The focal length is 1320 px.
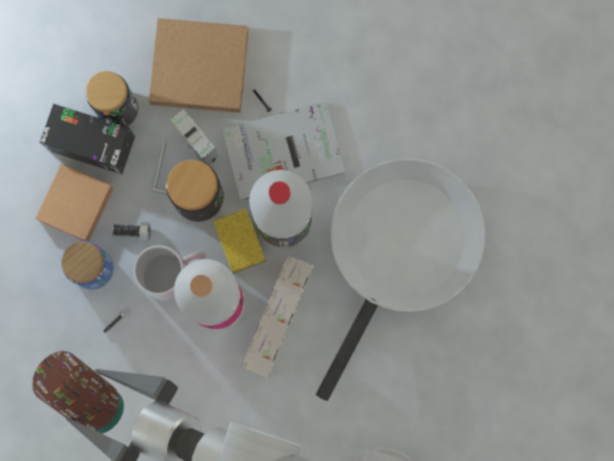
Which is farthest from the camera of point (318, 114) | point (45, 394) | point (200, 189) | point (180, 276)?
point (318, 114)

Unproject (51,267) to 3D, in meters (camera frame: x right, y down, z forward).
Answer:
(-0.405, 0.058, 2.084)

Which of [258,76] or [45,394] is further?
[258,76]

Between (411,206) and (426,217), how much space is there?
0.100 ft

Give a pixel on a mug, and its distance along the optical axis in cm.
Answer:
(161, 270), 207.8 cm

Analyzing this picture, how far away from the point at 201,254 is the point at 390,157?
13.62 inches

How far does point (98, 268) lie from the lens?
6.507 ft

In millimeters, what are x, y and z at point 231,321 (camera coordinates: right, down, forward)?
(-114, 137, 1989)

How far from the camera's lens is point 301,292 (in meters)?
2.040

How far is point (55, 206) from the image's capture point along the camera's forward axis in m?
2.062

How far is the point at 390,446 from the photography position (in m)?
2.046

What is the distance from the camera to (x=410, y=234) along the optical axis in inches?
82.08

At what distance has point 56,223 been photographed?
205.9cm

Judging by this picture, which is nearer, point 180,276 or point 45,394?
point 45,394

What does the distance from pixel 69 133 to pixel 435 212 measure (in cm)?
58.5

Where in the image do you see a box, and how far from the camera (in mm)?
(195, 137), 2024 mm

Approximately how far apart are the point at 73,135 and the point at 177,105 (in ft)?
0.574

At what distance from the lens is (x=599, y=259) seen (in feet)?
6.835

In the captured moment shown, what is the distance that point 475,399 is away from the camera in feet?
6.744
